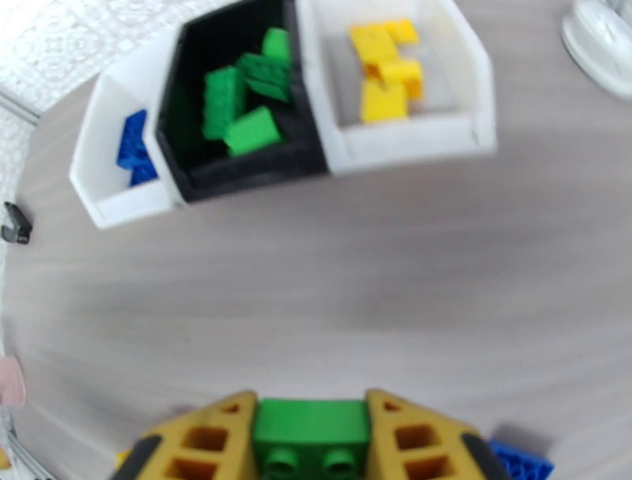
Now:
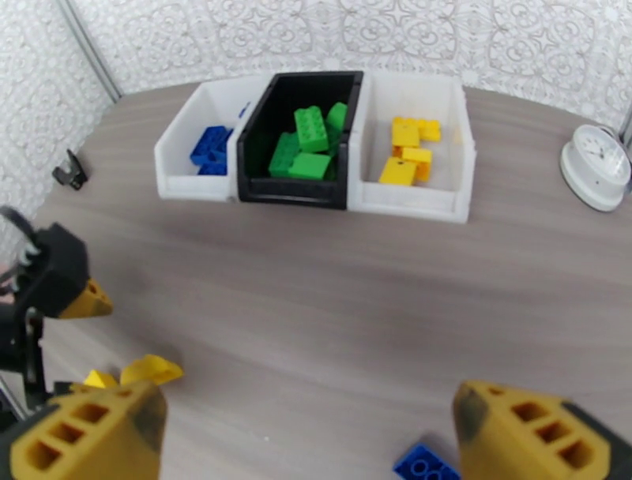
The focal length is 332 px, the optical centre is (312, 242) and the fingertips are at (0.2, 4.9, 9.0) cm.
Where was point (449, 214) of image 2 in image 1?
[473, 146]
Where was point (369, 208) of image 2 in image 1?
[361, 164]
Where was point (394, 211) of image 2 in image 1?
[397, 159]
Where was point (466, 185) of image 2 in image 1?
[486, 104]
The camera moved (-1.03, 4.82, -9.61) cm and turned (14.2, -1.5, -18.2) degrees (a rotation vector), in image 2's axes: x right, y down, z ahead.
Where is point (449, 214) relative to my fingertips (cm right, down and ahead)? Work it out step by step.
Match in image 1: (473, 146)
Lens distortion: small
Without the rotation = (473, 146) rotated by (-14.2, 1.5, 18.2) degrees = (489, 284)
Disparity in y = 284 - 214 = 70 px
Pixels from centre = 284 - 242 = 42 px
Depth = (focal length · move down - pixels from centre · move ahead) / disparity = (332 · 4.82 - 42 · (-9.61)) / 70 = (1600.24 - (-403.62)) / 70 = 2003.86 / 70 = 28.6 cm
Right of the camera ≈ 12.7 cm
Down from the camera ≈ -2.6 cm
Offset = (right, down, depth) - fingertips = (12.7, -2.6, 28.6) - (0.2, 4.9, 9.0) = (12.5, -7.5, 19.6) cm
Would the fingertips close on that exact spot? no
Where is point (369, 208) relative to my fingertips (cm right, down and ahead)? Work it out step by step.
Match in image 1: (361, 164)
Lens distortion: small
Without the rotation = (361, 164) rotated by (-14.2, 1.5, 18.2) degrees = (377, 266)
Disparity in y = 266 - 208 = 58 px
Pixels from centre = 266 - 242 = 24 px
Depth = (focal length · move down - pixels from centre · move ahead) / disparity = (332 · 4.82 - 24 · (-9.61)) / 58 = (1600.24 - (-230.64)) / 58 = 1830.88 / 58 = 31.6 cm
Right of the camera = (x - centre x) · depth / focal length = (369 - 312) · 31.6 / 332 = 5.4 cm
Down from the camera = (y - centre y) · depth / focal length = (208 - 242) · 31.6 / 332 = -3.2 cm
Offset = (right, down, depth) - fingertips = (5.4, -3.2, 31.6) - (0.2, 4.9, 9.0) = (5.2, -8.1, 22.6) cm
Would the fingertips close on that exact spot? no
